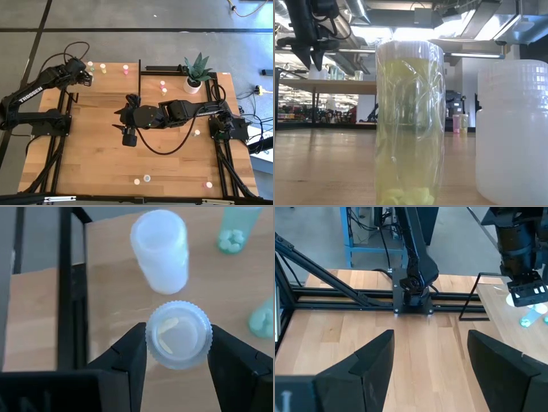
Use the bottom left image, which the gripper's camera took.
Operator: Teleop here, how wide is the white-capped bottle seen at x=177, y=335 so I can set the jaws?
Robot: 1.2 inches
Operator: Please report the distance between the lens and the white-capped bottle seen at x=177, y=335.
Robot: 3.7 inches
